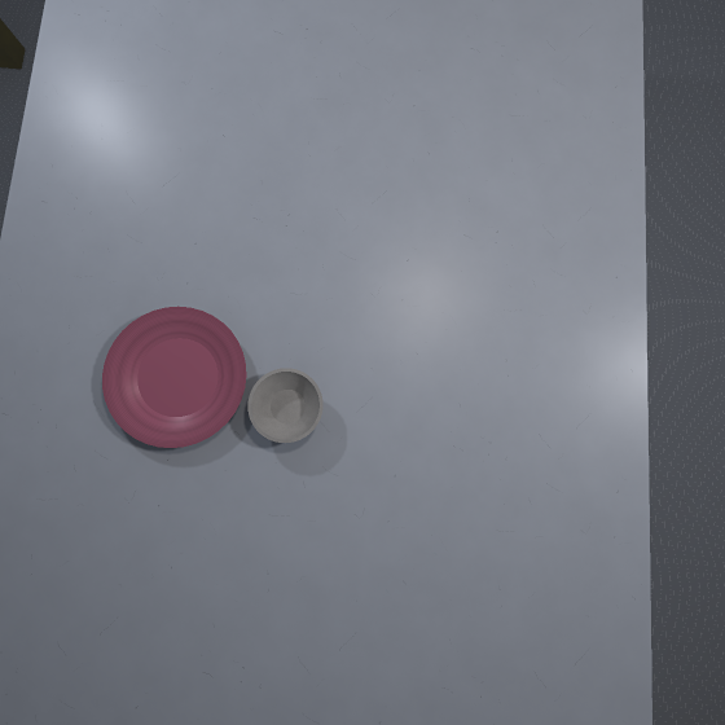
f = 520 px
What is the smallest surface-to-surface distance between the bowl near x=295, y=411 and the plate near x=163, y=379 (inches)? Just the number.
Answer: 0.6
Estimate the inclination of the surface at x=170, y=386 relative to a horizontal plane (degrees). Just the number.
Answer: 0
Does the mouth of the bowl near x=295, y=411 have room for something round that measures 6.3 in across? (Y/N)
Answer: N
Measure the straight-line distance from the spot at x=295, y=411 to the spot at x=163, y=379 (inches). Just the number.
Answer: 7.3
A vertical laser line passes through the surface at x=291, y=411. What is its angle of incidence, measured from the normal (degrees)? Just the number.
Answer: 0
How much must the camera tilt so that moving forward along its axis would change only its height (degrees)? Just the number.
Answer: 9
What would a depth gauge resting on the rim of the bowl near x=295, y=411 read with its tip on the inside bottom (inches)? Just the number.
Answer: 1.0
